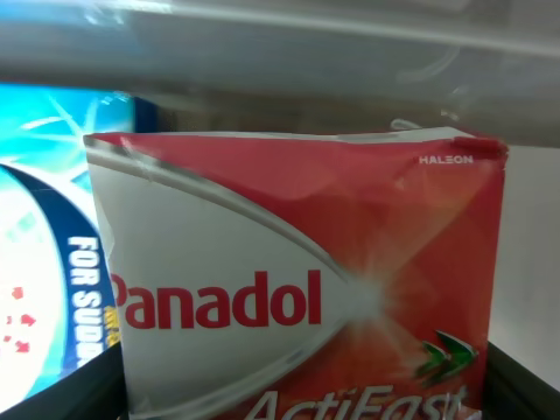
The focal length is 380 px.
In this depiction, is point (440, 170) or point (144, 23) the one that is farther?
point (144, 23)

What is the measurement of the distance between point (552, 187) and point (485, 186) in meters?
0.10

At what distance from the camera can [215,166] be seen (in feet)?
0.19

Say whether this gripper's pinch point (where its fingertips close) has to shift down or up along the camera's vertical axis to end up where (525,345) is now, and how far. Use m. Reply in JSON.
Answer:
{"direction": "down", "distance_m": 0.022}

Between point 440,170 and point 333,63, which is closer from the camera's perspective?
point 440,170

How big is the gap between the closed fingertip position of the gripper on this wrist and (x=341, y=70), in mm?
87

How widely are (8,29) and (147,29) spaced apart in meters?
0.04

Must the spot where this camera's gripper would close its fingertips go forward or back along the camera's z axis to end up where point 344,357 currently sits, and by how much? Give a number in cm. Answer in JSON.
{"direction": "back", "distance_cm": 3.4}

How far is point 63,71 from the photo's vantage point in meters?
0.12

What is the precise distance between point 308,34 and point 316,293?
0.09m

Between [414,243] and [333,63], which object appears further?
[333,63]

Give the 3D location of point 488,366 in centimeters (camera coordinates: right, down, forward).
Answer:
(3.7, 2.8, 6.5)

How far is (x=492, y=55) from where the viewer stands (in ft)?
0.41

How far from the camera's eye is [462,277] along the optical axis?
2.39 inches

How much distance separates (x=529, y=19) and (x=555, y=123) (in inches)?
1.51

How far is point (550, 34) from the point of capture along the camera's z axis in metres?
0.13

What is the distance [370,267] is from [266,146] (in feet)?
0.08

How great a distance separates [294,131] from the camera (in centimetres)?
12.7

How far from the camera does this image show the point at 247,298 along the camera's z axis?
6.0cm

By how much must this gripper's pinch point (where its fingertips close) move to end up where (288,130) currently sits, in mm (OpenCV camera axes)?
(-4, -61, 32)

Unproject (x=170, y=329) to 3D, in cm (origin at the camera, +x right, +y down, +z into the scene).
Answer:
(-1.7, 1.9, 6.1)

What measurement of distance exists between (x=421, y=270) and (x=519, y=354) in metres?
0.13

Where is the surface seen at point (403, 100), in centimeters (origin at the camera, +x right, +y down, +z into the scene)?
(4.2, -3.7, 12.7)

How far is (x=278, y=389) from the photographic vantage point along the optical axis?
62 millimetres

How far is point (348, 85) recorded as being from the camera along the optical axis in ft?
0.41
